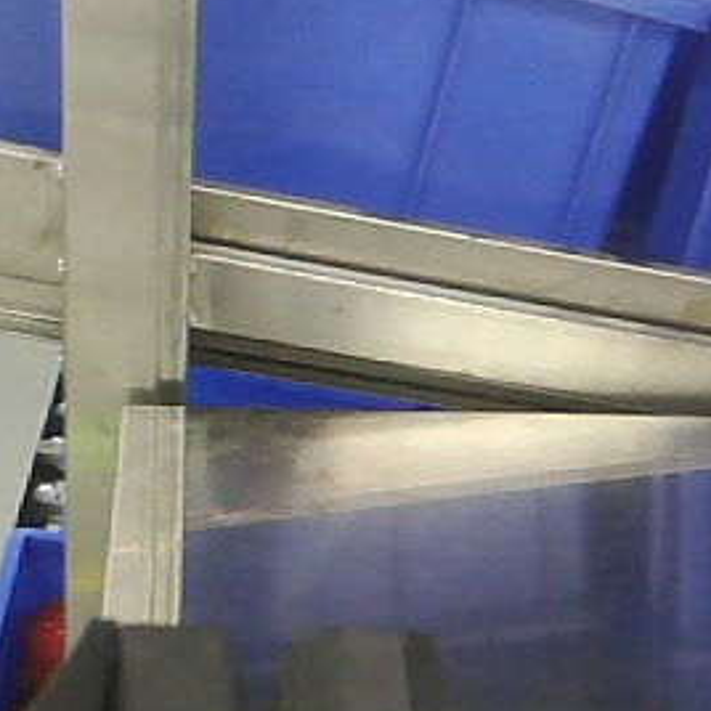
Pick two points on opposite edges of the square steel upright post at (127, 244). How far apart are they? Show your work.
Actual span ≈ 5.8 cm
Opposite edges: (67, 244), (189, 244)
Span in the image = 189 - 67 = 122 px
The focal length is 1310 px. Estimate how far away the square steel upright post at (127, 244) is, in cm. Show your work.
Depth = focal length × actual span / span in the image = 1310 × 5.8 / 122 = 62.3 cm
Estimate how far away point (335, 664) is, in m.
0.105
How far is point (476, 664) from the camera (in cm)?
41.5
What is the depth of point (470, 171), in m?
0.765
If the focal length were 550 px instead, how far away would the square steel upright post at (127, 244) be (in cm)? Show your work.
Depth = focal length × actual span / span in the image = 550 × 5.8 / 122 = 26.1 cm
